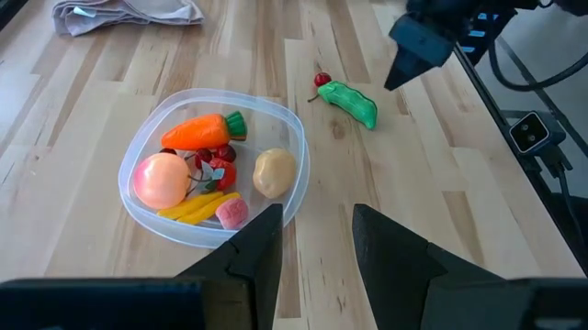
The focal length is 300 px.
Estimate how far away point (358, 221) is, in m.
0.099
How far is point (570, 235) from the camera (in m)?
0.350
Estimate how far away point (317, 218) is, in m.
0.322
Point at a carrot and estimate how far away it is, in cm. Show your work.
Position in the image: (207, 131)
Edges: (162, 137), (245, 127)
Size in the image = √((245 - 162)² + (137 - 127)²) = 84 px
True size ≈ 8.9 cm
Depth = focal length · true size / size in the image = 300 · 8.9 / 84 = 31.8 cm
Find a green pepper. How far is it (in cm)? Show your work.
Position in the image: (337, 94)
Edges: (324, 84), (375, 117)
Size in the image = √((375 - 324)² + (117 - 84)²) = 61 px
True size ≈ 8.8 cm
Depth = focal length · true size / size in the image = 300 · 8.8 / 61 = 43.3 cm
